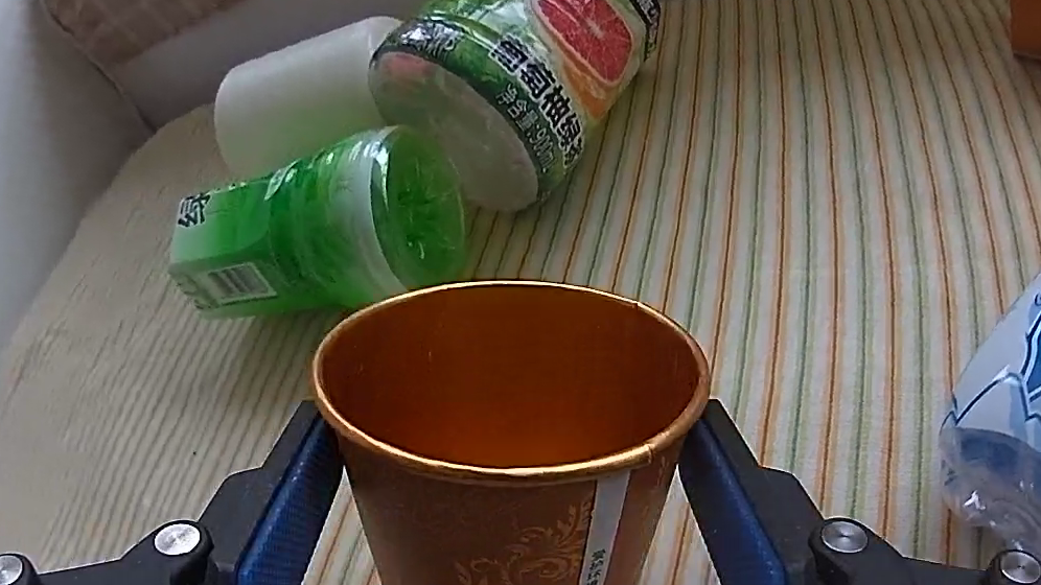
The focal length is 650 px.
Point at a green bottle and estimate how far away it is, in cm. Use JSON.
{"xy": [364, 221], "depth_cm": 19.9}
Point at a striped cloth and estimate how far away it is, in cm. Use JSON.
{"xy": [834, 179], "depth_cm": 20.4}
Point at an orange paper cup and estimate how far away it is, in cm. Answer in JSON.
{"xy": [509, 424], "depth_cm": 14.6}
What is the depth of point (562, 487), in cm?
8.3
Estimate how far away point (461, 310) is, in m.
0.139
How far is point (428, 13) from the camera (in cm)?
21.1
